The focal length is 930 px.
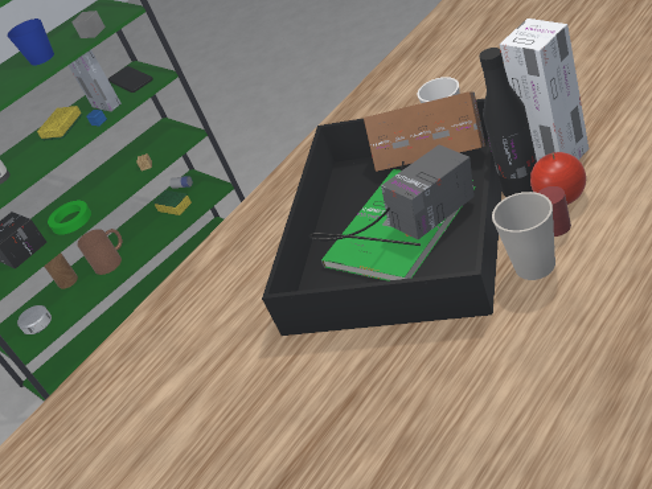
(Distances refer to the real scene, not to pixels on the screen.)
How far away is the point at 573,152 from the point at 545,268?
24.0 centimetres

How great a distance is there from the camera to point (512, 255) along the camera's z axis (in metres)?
1.20

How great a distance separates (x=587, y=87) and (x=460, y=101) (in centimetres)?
24.6

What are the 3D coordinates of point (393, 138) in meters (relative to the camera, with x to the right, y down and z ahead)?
(0.107, -0.168, 1.463)

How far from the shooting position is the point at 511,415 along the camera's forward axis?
3.496 ft

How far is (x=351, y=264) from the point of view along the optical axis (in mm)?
1336

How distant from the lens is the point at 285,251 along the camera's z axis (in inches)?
52.34

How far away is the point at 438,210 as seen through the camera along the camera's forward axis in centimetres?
132.1

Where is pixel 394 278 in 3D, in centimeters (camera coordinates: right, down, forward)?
(9.7, 4.7, 129.8)

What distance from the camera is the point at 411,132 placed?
145.1cm

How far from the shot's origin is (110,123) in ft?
8.25

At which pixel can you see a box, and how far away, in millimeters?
(546, 86), 1263 millimeters

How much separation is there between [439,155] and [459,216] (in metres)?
0.10

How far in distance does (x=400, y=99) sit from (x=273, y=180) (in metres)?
0.28

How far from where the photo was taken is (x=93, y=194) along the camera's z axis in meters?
2.67

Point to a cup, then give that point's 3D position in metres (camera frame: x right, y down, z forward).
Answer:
(529, 243), at (0.259, -0.001, 1.166)
